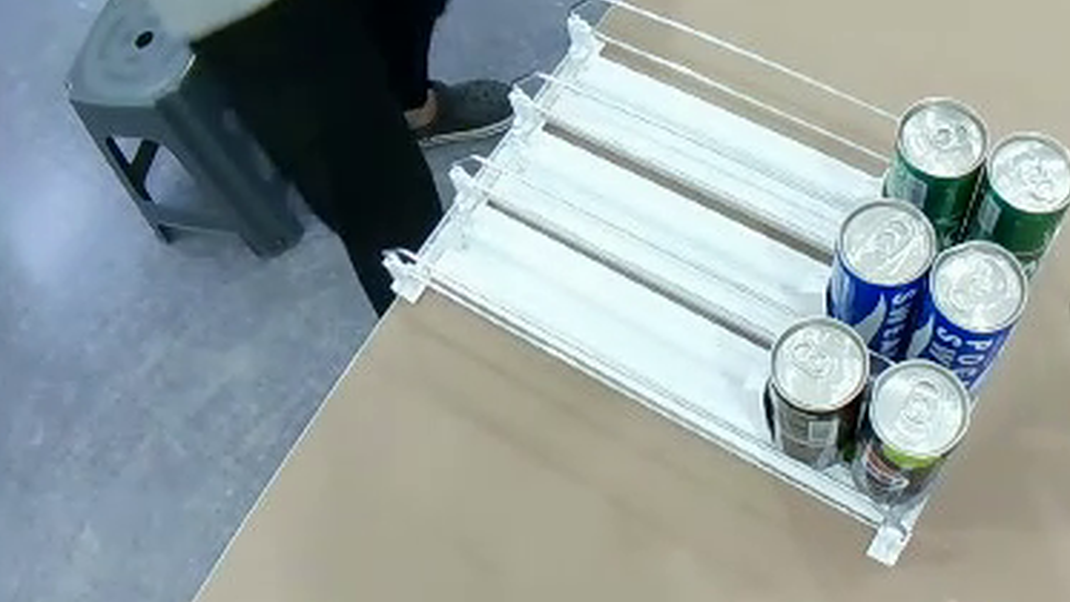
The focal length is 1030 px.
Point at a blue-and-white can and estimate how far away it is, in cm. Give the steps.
Position in the image: (887, 236)
Endpoints: (836, 265), (925, 287)
Apparent size = sqrt((925 - 836)^2 + (287 - 265)^2) = 92 px
Real size ≈ 4.9 cm
Depth = focal length * real size / apparent size = 1030 * 4.9 / 92 = 54.9 cm
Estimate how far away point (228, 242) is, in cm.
178.7
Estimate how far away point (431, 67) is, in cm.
190.9
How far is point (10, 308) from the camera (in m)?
1.78
